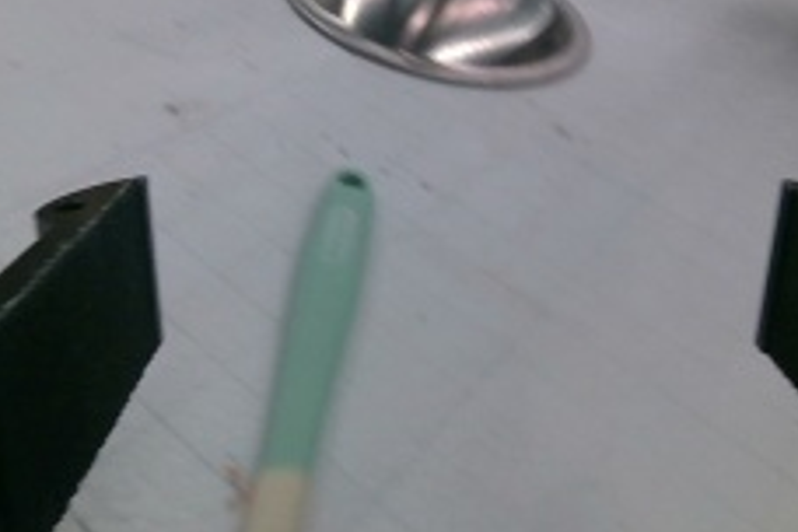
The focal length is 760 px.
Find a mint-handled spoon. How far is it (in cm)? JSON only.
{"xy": [316, 341], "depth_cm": 19.4}
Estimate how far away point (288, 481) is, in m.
0.16
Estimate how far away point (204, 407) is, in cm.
17.4
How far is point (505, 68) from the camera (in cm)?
32.2
